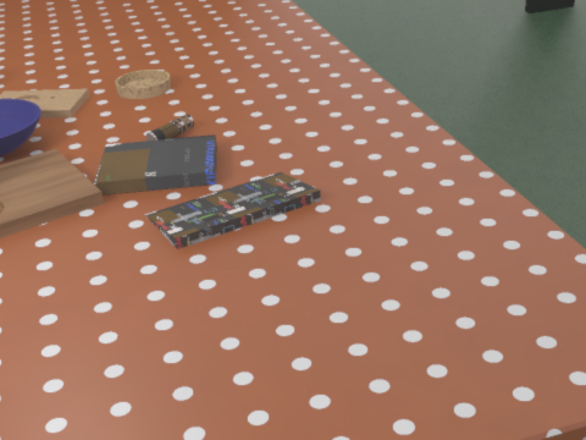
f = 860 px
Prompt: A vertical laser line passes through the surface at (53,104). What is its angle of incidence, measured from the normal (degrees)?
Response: 1 deg.

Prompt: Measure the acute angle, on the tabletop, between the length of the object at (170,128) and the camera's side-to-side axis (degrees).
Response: 53 deg.

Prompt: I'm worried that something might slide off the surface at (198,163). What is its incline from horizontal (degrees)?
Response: 0 deg.

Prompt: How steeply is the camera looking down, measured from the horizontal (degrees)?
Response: 29 deg.

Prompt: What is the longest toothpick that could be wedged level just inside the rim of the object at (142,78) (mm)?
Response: 53 mm.

